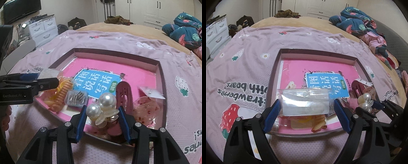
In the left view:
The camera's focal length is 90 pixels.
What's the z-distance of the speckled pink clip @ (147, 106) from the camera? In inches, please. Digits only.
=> 4.6
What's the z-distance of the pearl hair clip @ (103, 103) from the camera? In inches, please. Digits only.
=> 4.2
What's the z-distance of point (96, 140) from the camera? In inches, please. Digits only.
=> 4.7
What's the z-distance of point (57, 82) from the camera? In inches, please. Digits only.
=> 5.3
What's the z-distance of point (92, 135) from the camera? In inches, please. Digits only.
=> 3.9
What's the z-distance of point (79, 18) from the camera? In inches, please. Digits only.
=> 81.2
